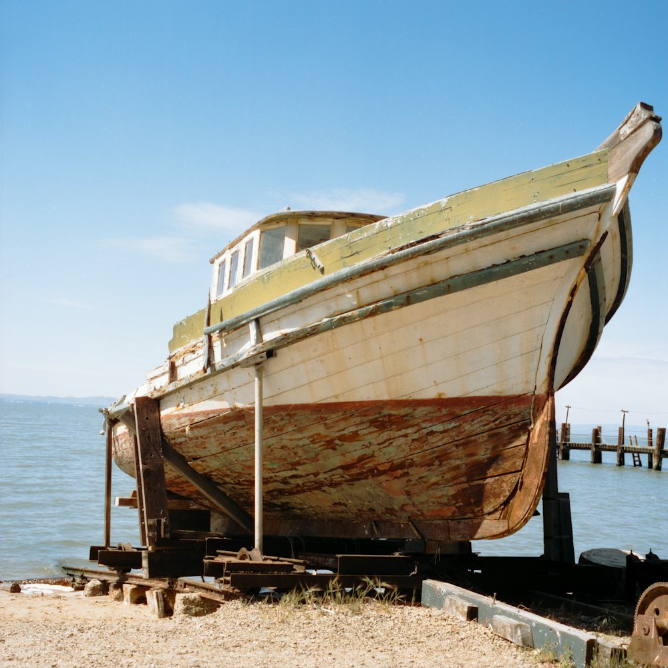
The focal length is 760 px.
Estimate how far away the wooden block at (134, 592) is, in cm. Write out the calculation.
Endpoints: (122, 588), (147, 588)
Real size: about 25.9 cm
Size in pixels = 147 - 122 = 25 px
Distance = focal length * real size / size in pixels = 760 * 25.9 / 25 = 787.4 cm
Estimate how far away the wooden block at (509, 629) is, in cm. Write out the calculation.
Endpoints: (490, 623), (532, 637)
Real size: about 30.2 cm
Size in pixels = sqrt((532 - 490)^2 + (637 - 623)^2) = 44 px
Distance = focal length * real size / size in pixels = 760 * 30.2 / 44 = 521.6 cm
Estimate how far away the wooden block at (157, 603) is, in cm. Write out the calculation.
Endpoints: (155, 588), (157, 618)
Real size: about 28.2 cm
Size in pixels = sqrt((157 - 155)^2 + (618 - 588)^2) = 30 px
Distance = focal length * real size / size in pixels = 760 * 28.2 / 30 = 714.4 cm
